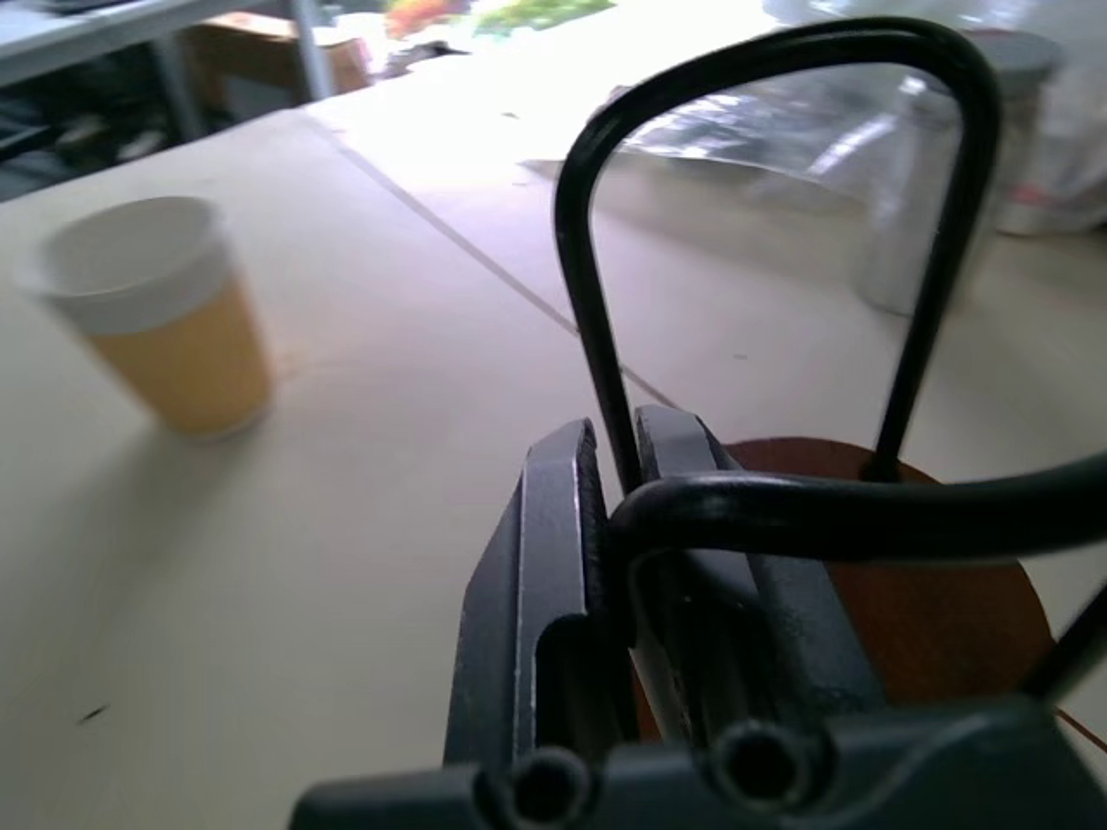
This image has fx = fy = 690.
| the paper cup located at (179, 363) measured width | 2.5 inches. |
